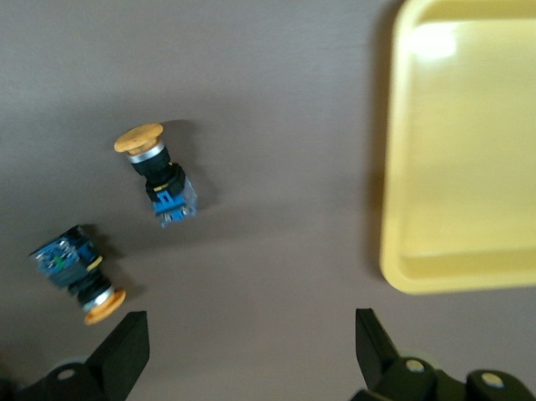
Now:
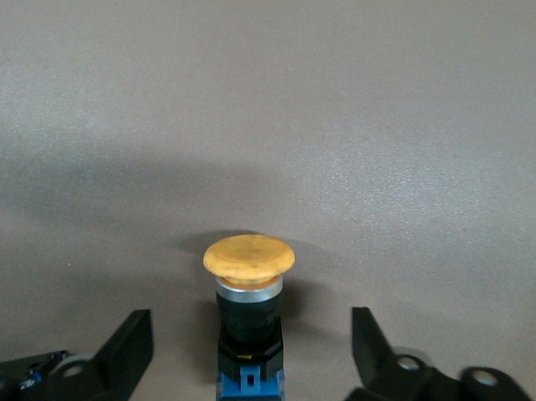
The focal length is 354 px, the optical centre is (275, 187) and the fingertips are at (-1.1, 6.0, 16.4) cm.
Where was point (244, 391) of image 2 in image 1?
[165, 205]
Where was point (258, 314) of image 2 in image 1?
[155, 164]
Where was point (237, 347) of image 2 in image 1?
[152, 185]
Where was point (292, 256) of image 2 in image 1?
[158, 128]
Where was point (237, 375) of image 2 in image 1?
[158, 199]
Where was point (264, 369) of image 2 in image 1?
[169, 191]
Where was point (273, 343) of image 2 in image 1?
[171, 177]
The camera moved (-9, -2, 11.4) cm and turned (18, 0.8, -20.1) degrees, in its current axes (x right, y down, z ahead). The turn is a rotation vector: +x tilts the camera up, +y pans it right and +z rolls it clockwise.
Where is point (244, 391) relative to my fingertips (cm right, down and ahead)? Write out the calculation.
Same point in image 1: (165, 205)
Lens distortion: small
Without the rotation = (165, 205) rotated by (-18, -0.8, 20.1) degrees = (134, 277)
Disparity in y = 277 − 391 = -114 px
Pixels from centre = 277 − 187 = 90 px
Depth = (focal length × move down − pixels from centre × move ahead) / disparity = (354 × (-2) − 90 × 11.4) / (-114) = (-708 − 1026) / (-114) = -1734 / (-114) = 15.2 cm
Right of the camera = (x − centre x) × depth / focal length = (244 − 275) × 15.2 / 354 = -1.3 cm
Down from the camera = (y − centre y) × depth / focal length = (391 − 187) × 15.2 / 354 = 8.8 cm
Offset = (right, down, depth) − fingertips = (-1.3, 8.8, 15.2) − (-1.1, 6.0, 16.4) = (-0.2, 2.8, -1.2) cm
If I closed now, would that point be between the fingertips? no
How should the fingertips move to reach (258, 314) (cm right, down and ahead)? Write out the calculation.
Same point in image 1: (155, 164)
Lens distortion: small
Without the rotation = (155, 164) rotated by (-18, -0.8, 20.1) degrees = (144, 233)
Disparity in x = 144 − 258 = -114 px
Pixels from centre = 144 − 275 = -131 px
Depth = (focal length × move right − pixels from centre × move ahead) / disparity = (354 × (-9) − (-131) × 11.4) / (-114) = (-3186 − (-1493.4)) / (-114) = -1692.6 / (-114) = 14.8 cm
Right of the camera = (x − centre x) × depth / focal length = (258 − 275) × 14.8 / 354 = -0.7 cm
Down from the camera = (y − centre y) × depth / focal length = (314 − 187) × 14.8 / 354 = 5.3 cm
Offset = (right, down, depth) − fingertips = (-0.7, 5.3, 14.8) − (-1.1, 6.0, 16.4) = (0.4, -0.7, -1.6) cm
If I closed now, would that point be between the fingertips? yes
